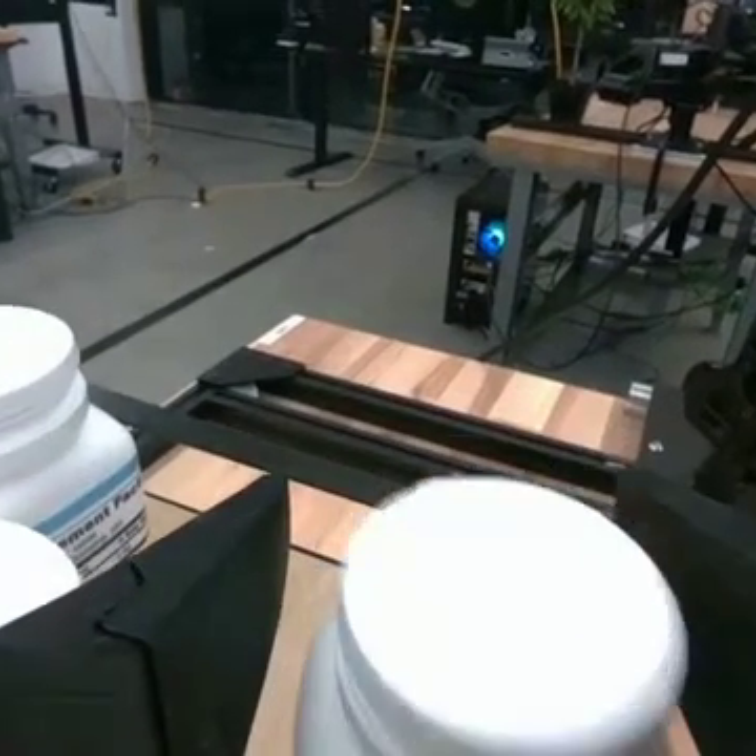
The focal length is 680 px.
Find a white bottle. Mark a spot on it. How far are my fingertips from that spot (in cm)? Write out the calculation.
Where the fingertips would meet: at (451, 504), depth: about 11.0 cm
White bottle: at (500, 647), depth: about 6.9 cm
Ahead = object depth - fingertip depth = 6.9 - 11.0 = -4.1 cm
Right of the fingertips: about 0.1 cm
Down from the fingertips: about 0.8 cm
Distance = sqrt(ahead^2 + right^2 + down^2) = sqrt((-4.1)^2 + 0.1^2 + 0.8^2) = 4.2 cm
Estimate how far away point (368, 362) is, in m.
0.606
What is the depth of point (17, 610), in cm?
7.0
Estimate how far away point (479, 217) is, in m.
2.371
